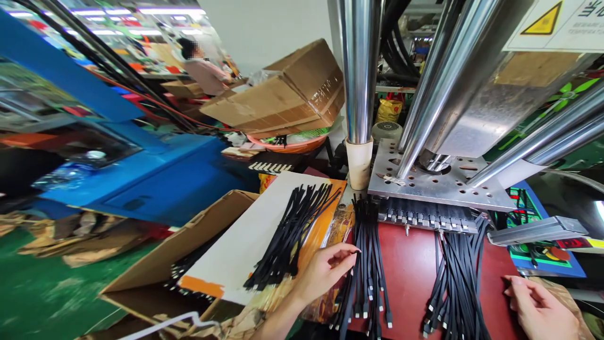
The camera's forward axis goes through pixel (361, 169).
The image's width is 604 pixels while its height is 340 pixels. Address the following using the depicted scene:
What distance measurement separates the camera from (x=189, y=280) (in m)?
0.305

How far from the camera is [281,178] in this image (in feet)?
1.724

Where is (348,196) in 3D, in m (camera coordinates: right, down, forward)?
(-0.043, 0.116, 0.472)

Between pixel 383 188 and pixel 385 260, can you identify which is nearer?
pixel 383 188

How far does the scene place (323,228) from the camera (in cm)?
38.7

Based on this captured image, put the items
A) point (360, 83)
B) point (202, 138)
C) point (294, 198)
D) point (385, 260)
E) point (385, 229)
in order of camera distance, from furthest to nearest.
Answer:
point (202, 138), point (294, 198), point (385, 229), point (385, 260), point (360, 83)

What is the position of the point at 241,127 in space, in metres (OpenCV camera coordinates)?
(-0.454, -0.210, 0.554)

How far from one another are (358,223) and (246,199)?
589mm

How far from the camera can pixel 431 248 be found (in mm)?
365

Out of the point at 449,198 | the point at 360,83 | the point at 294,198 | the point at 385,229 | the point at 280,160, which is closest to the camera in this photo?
the point at 360,83

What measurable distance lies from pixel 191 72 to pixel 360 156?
2.379 metres

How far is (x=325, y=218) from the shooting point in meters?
0.405

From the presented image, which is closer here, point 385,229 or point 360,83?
point 360,83

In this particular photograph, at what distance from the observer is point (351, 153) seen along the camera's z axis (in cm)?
33.5

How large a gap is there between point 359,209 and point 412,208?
161 millimetres

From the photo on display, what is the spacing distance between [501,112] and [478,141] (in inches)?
2.19

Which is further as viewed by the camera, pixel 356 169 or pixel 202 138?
pixel 202 138

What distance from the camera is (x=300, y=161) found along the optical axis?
24.95 inches

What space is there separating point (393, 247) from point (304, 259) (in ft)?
0.692

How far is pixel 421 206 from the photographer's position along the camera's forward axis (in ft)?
1.123

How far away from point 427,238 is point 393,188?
0.231 meters

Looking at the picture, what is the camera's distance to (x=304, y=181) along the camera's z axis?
19.85 inches

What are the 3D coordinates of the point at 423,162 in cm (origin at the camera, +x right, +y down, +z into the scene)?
(14.1, -2.2, 33.6)
